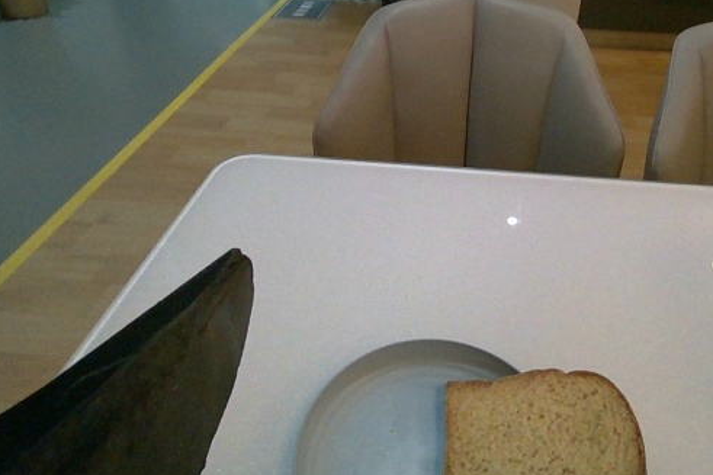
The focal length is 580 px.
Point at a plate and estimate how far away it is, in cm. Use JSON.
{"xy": [372, 435], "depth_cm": 45.1}
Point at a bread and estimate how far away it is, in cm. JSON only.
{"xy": [546, 427], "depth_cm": 41.5}
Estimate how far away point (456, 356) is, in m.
0.50
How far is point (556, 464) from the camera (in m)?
0.39
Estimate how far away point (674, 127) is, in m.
0.85
